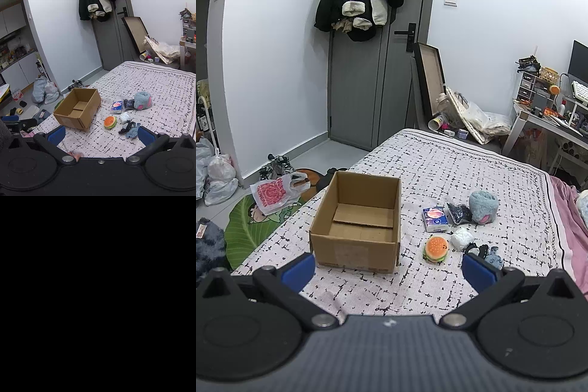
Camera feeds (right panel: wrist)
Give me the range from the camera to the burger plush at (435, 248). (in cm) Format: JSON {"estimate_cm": 45}
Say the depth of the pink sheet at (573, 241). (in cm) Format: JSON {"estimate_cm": 51}
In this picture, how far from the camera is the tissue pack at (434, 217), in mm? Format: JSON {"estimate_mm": 533}
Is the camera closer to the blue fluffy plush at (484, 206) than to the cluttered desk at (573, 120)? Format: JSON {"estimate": true}
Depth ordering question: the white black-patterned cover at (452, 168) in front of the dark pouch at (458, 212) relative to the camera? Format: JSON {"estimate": false}
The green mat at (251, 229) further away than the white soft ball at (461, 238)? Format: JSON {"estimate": true}
